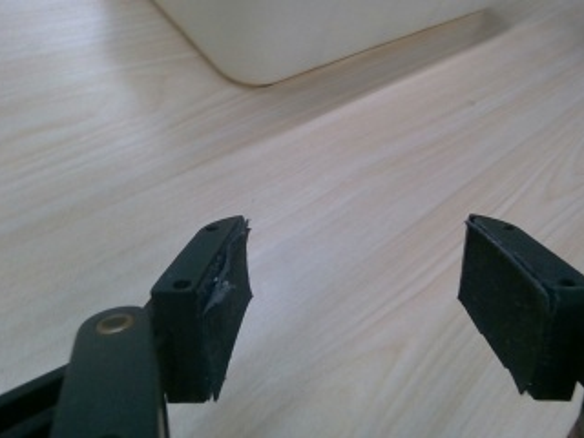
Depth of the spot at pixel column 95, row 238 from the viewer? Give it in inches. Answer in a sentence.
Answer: From the lens, the spot at pixel column 95, row 238 is about 6.7 inches away.
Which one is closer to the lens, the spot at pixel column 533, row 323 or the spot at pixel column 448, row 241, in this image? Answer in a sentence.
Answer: Of the spot at pixel column 533, row 323 and the spot at pixel column 448, row 241, the shallower in depth is the spot at pixel column 533, row 323.
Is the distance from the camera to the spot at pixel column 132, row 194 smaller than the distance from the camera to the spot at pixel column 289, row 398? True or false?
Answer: false
